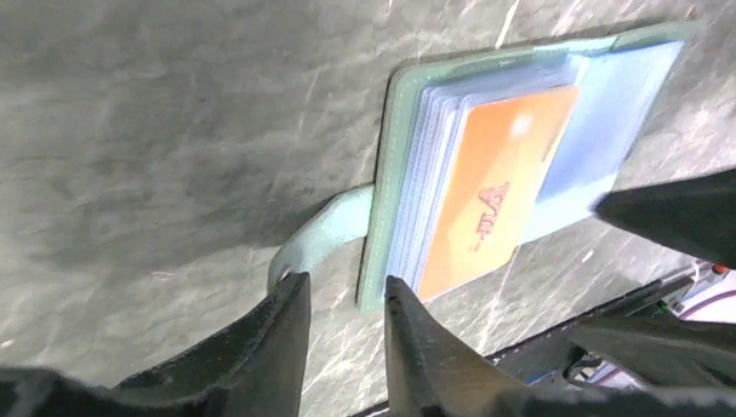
Operator: If you stretched a string from pixel (16, 66) straight to pixel (5, 227), how long would it be? No need to be exact.
Robot: It's about 0.04 m.
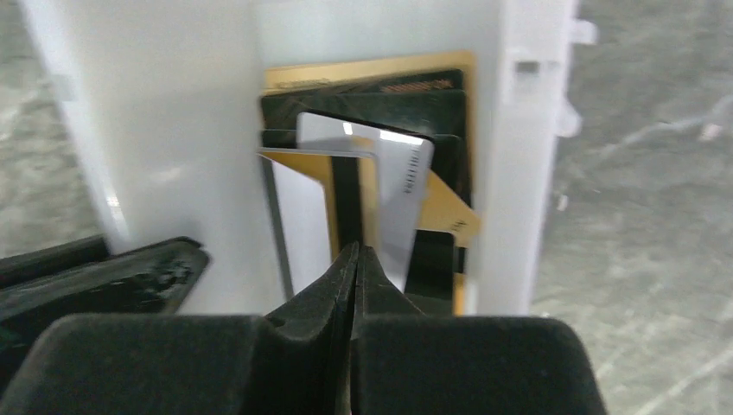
Operator: If you stretched a string from pixel (714, 378) straight to pixel (333, 79), how long would it be? No need to be exact.
Robot: It's about 0.28 m.
